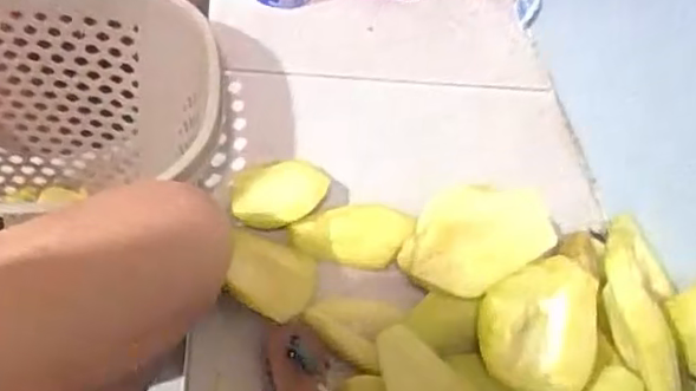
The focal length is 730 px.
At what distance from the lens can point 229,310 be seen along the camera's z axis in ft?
1.810

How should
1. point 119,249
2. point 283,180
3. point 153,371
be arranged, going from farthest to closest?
point 283,180
point 153,371
point 119,249

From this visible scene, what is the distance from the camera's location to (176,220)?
1.509 ft

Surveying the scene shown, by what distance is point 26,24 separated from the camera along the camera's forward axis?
0.736 meters

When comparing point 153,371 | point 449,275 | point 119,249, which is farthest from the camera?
point 449,275

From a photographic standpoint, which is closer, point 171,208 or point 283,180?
point 171,208

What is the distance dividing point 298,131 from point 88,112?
27.7 centimetres

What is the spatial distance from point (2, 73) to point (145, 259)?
458 millimetres

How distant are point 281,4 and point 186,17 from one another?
0.164m

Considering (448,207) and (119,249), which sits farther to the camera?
(448,207)

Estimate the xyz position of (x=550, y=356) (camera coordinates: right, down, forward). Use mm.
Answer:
(138, 112, 548)

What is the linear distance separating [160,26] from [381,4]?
304 millimetres

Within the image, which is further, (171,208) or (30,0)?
(30,0)

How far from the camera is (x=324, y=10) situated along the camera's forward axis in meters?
0.878

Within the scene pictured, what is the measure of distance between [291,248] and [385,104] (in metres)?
0.219

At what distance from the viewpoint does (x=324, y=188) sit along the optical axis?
661 millimetres

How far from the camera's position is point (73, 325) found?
0.453 metres

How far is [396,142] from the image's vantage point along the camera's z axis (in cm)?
74.8

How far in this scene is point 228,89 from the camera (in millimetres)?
765

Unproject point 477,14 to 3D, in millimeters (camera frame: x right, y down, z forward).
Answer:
(155, -222, 928)

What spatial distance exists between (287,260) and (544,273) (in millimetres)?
193

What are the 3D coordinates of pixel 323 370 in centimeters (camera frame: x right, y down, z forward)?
(-2.0, 12.9, 54.7)

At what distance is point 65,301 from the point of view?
0.446 m
